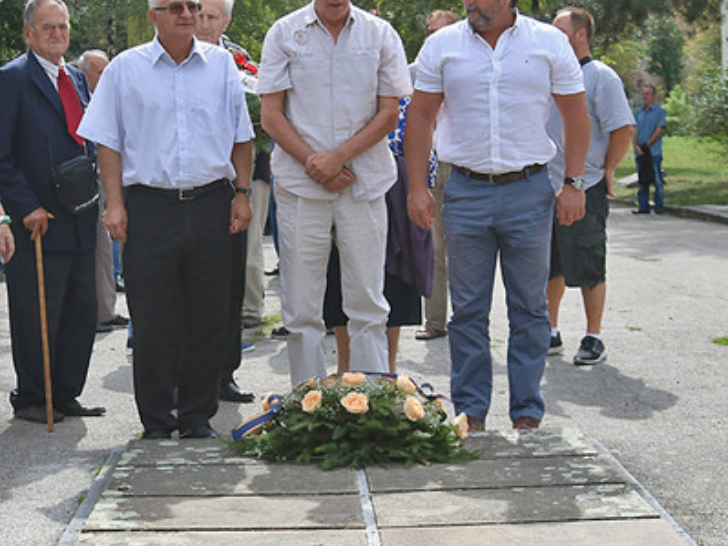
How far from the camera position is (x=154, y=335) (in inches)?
266

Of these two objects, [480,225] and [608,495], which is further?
[480,225]

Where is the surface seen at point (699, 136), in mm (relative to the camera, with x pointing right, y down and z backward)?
(9269, -3783, -41122)

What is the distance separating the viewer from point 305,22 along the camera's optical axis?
6.75 metres

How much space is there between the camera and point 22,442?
717cm

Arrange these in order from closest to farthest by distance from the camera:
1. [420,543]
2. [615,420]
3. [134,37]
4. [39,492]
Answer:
1. [420,543]
2. [39,492]
3. [615,420]
4. [134,37]

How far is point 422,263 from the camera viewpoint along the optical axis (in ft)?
25.0

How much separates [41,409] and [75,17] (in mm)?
39317

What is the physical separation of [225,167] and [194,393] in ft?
3.46

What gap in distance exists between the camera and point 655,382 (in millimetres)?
8445

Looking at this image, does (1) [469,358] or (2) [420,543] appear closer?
(2) [420,543]

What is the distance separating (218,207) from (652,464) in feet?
7.31

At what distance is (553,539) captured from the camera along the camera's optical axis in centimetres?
494

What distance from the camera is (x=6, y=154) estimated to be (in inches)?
293

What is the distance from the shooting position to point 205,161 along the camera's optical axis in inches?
262

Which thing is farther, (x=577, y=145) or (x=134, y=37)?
(x=134, y=37)

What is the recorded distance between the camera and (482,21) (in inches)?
259

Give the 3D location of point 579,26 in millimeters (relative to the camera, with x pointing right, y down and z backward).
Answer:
(1271, -1455, -8760)

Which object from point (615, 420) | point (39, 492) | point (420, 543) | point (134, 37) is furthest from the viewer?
point (134, 37)

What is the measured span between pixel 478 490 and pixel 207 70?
2377 mm

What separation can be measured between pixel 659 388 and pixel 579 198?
1.85 metres

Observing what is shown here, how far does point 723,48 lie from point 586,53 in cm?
6956

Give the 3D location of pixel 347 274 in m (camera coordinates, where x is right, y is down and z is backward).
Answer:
(-0.08, 0.01, -6.97)
